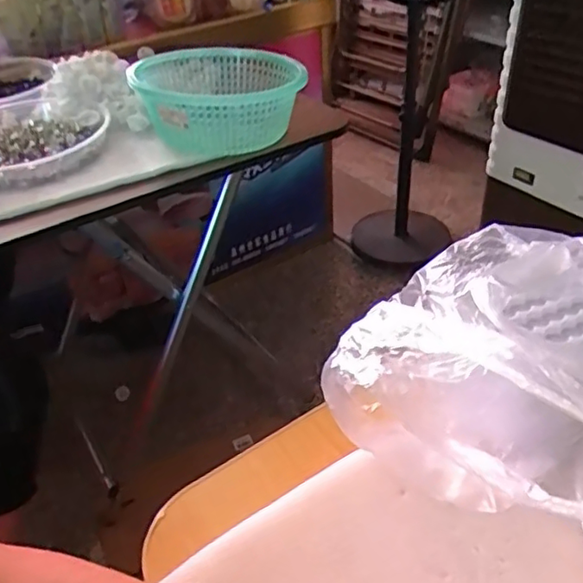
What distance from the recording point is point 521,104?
1.30 meters

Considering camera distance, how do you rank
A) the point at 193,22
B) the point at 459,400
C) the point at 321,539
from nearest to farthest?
the point at 459,400 < the point at 321,539 < the point at 193,22

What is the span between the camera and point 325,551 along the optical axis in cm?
33.3

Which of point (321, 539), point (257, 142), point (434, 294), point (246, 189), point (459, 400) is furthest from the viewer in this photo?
point (246, 189)

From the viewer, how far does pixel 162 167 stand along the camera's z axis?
0.76 meters

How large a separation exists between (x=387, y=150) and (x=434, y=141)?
0.699ft

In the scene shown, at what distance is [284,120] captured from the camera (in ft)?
2.63

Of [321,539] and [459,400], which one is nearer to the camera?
[459,400]

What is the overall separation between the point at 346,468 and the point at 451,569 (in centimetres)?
8.1

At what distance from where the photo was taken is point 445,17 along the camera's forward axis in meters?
1.95

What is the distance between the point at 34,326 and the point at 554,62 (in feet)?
4.63

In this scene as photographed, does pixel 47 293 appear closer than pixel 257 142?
No

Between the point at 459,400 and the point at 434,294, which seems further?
the point at 434,294

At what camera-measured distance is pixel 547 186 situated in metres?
1.36

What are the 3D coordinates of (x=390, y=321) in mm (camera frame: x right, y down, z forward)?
(55, 17, 324)

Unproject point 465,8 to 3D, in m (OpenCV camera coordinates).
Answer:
(0.586, -0.956, 1.980)

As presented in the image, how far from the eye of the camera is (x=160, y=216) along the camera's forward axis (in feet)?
4.60

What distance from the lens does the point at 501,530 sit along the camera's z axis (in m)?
0.34

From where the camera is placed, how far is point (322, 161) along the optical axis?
1556 mm

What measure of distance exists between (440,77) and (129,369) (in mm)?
1532

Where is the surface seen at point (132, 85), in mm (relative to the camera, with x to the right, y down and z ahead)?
(-218, -282, 806)

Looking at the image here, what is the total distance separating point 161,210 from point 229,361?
394 mm

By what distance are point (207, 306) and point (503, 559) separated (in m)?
1.14
